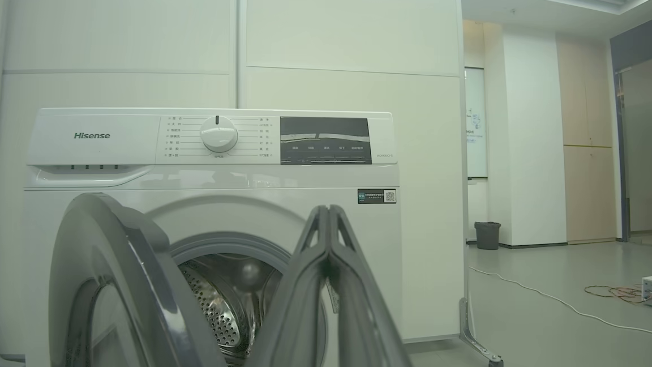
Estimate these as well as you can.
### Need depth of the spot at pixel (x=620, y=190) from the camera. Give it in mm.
around 3342 mm

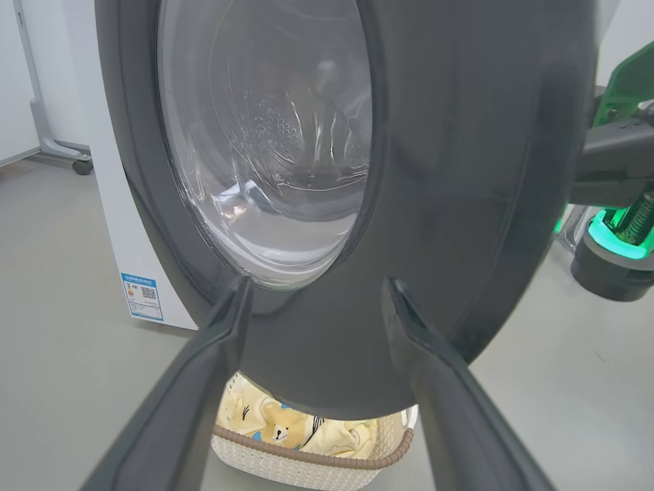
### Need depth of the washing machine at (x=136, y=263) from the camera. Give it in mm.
around 553 mm

